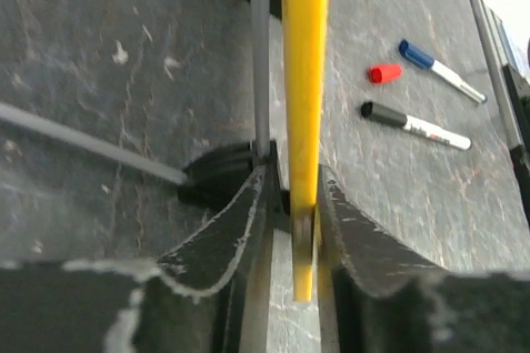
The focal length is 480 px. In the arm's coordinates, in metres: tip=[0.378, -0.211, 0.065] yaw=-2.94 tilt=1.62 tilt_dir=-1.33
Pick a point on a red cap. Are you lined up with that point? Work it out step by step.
Red cap: pixel (386, 73)
Spot straight below the gripper: (203, 244)
Offset right in the image ≈ 0.125 m
Offset up in the image ≈ 0.178 m
Image right, in the arm's axes = (cos(yaw), sin(yaw)) = (cos(-2.94), sin(-2.94)) = (-0.980, -0.200)
Image up, in the arm's axes = (-sin(yaw), cos(yaw)) = (0.200, -0.980)
Move = offset right × image right + offset up × image up = 0.125 × (-0.980, -0.200) + 0.178 × (0.200, -0.980) = (-0.087, -0.199) m
Goal = tip + move = (0.378, -0.211) + (-0.087, -0.199) = (0.291, -0.410) m
Length of the move = √((-0.087)² + (-0.199)²) = 0.217 m
Lined up (within 0.02 m)? 0.217 ≥ 0.02, so no
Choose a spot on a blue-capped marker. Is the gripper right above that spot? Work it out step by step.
Blue-capped marker: pixel (439, 71)
Spot straight below the gripper: (203, 244)
Offset right in the image ≈ 0.219 m
Offset up in the image ≈ 0.250 m
Image right, in the arm's axes = (cos(yaw), sin(yaw)) = (cos(-2.94), sin(-2.94)) = (-0.980, -0.200)
Image up, in the arm's axes = (-sin(yaw), cos(yaw)) = (0.200, -0.980)
Move = offset right × image right + offset up × image up = 0.219 × (-0.980, -0.200) + 0.250 × (0.200, -0.980) = (-0.165, -0.289) m
Goal = tip + move = (0.378, -0.211) + (-0.165, -0.289) = (0.213, -0.500) m
Length of the move = √((-0.165)² + (-0.289)²) = 0.333 m
Lined up (within 0.02 m)? 0.333 ≥ 0.02, so no
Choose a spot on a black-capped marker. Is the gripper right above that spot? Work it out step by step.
Black-capped marker: pixel (415, 127)
Spot straight below the gripper: (203, 244)
Offset right in the image ≈ 0.154 m
Offset up in the image ≈ 0.144 m
Image right, in the arm's axes = (cos(yaw), sin(yaw)) = (cos(-2.94), sin(-2.94)) = (-0.980, -0.200)
Image up, in the arm's axes = (-sin(yaw), cos(yaw)) = (0.200, -0.980)
Move = offset right × image right + offset up × image up = 0.154 × (-0.980, -0.200) + 0.144 × (0.200, -0.980) = (-0.122, -0.172) m
Goal = tip + move = (0.378, -0.211) + (-0.122, -0.172) = (0.256, -0.383) m
Length of the move = √((-0.122)² + (-0.172)²) = 0.211 m
Lined up (within 0.02 m)? 0.211 ≥ 0.02, so no
